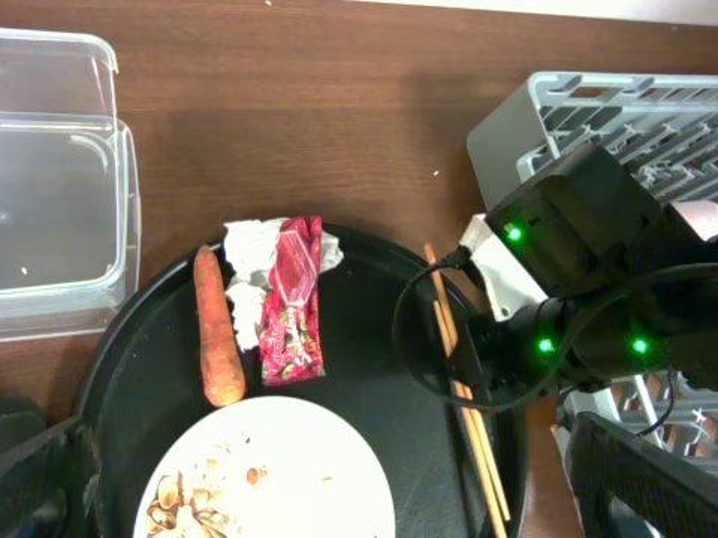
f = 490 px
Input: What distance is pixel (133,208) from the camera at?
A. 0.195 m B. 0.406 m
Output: B
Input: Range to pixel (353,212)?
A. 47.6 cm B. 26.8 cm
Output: A
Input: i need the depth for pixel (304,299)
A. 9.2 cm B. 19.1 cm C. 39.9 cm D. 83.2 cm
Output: C
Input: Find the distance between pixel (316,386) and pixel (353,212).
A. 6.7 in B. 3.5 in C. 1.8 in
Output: A
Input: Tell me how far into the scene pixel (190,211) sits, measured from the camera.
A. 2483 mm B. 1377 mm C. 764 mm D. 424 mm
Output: D
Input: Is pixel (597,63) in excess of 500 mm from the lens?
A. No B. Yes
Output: B
